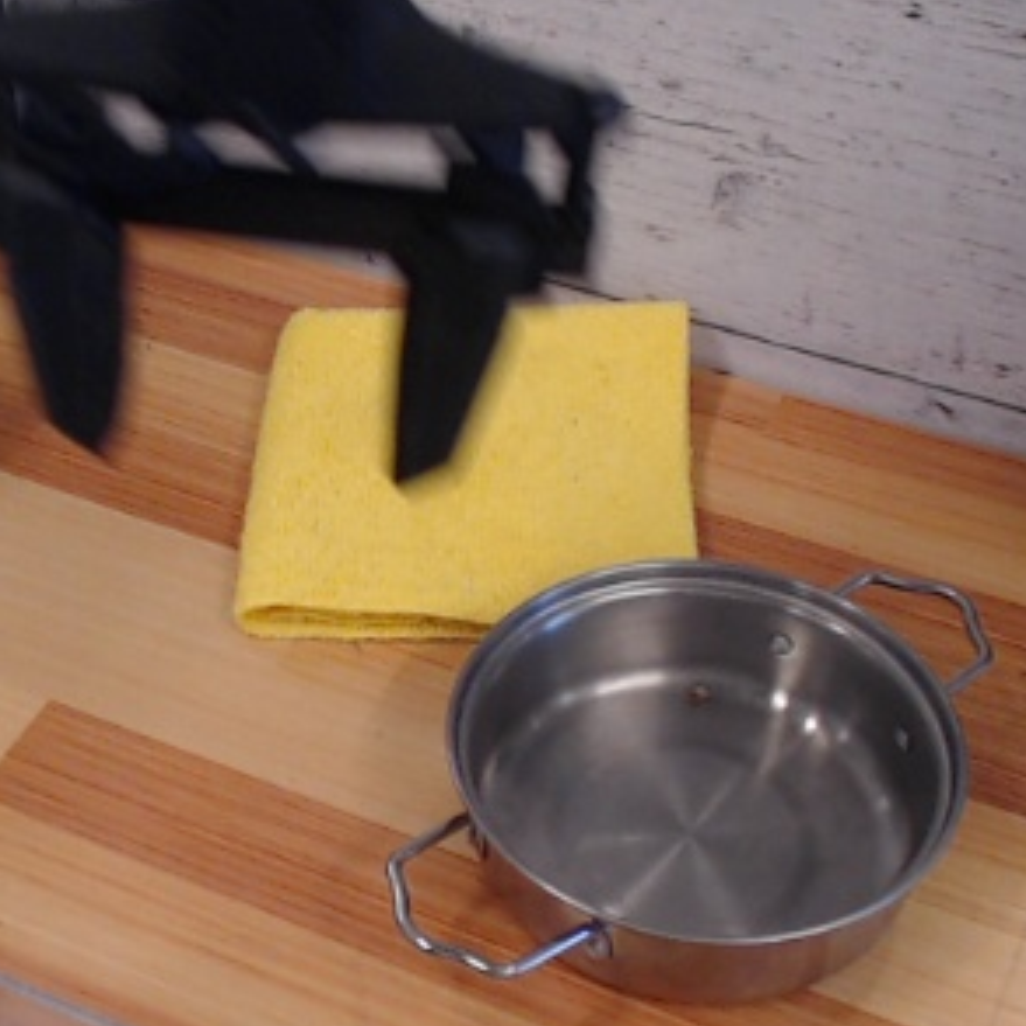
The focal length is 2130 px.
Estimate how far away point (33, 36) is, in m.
0.315
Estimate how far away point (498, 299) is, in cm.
32.1
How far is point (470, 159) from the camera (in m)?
0.320
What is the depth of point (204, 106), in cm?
30.6
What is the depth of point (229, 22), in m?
0.297
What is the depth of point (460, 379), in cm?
33.2
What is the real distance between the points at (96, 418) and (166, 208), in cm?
3.9
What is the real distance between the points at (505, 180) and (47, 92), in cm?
7.1
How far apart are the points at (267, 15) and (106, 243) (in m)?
0.054
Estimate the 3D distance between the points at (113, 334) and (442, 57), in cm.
7.5
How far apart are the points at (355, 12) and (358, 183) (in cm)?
3.6
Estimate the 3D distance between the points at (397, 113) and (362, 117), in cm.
0.5
